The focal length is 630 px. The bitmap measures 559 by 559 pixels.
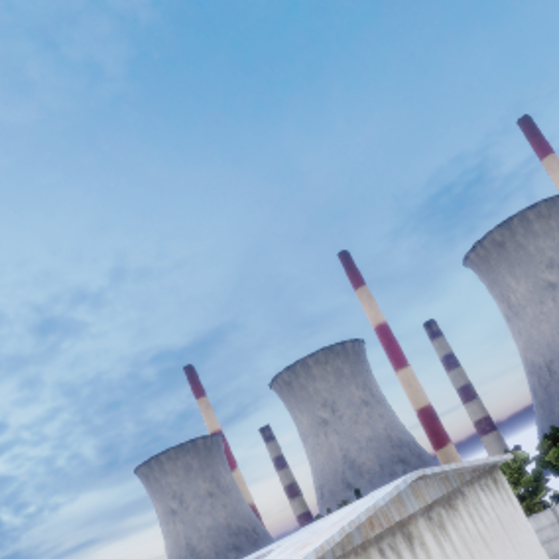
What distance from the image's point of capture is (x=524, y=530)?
21.7 metres

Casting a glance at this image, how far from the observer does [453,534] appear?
57.9ft

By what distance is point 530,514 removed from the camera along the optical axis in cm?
3821

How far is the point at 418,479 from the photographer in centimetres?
1755

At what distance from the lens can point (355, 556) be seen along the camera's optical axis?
13769mm

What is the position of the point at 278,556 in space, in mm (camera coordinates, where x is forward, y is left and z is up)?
(14586, -56, -6765)

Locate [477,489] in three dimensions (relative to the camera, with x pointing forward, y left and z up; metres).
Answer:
(20.68, -7.00, -7.47)

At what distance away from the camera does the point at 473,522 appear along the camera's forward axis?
19025mm

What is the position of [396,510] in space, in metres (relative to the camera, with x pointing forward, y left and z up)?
(16.14, -3.24, -6.36)

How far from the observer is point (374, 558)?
46.8 feet

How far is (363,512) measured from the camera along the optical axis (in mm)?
13925

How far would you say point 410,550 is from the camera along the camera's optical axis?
15.5 meters
